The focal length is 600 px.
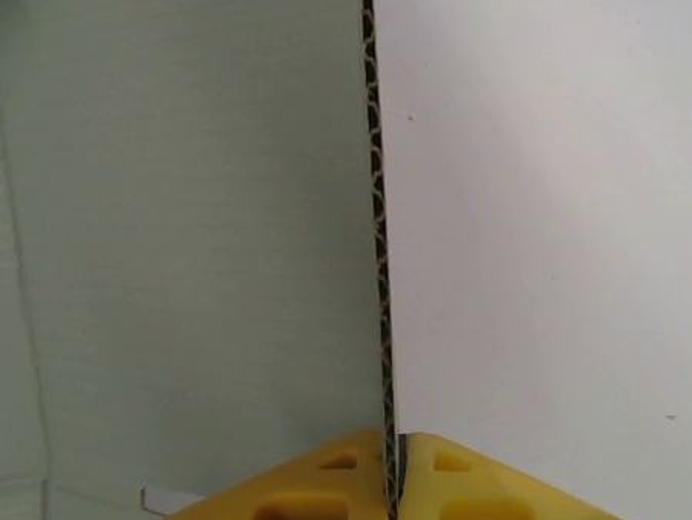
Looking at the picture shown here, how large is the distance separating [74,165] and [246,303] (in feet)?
0.179

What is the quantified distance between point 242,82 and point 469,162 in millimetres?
156

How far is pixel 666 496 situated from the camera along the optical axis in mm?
243

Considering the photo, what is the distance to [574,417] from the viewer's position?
0.780 feet

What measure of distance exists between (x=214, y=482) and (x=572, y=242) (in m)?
0.193

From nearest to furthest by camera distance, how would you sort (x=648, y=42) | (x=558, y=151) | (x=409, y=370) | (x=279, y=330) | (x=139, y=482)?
1. (x=279, y=330)
2. (x=139, y=482)
3. (x=409, y=370)
4. (x=558, y=151)
5. (x=648, y=42)

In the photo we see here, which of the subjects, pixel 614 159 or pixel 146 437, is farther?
pixel 614 159

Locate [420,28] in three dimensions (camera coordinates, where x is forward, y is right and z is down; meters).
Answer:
(0.267, 0.034, -0.105)

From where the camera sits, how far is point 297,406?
0.401 feet

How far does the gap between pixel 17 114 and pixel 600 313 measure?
228 mm

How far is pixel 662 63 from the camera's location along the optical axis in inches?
12.84

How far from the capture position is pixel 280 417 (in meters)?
0.124

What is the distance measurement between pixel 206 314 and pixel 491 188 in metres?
0.162

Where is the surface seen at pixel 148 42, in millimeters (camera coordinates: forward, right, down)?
(127, -41, -46)

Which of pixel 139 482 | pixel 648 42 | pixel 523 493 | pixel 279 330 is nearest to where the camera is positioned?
pixel 523 493

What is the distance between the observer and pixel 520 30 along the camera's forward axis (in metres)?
0.291

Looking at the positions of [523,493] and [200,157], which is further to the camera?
[200,157]

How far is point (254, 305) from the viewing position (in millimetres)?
125

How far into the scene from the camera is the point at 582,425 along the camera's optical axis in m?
0.238

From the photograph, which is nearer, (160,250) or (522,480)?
(522,480)

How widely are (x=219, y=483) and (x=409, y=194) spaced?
141 millimetres

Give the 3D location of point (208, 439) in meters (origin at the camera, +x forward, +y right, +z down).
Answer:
(0.133, -0.029, 0.038)

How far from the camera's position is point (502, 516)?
71mm
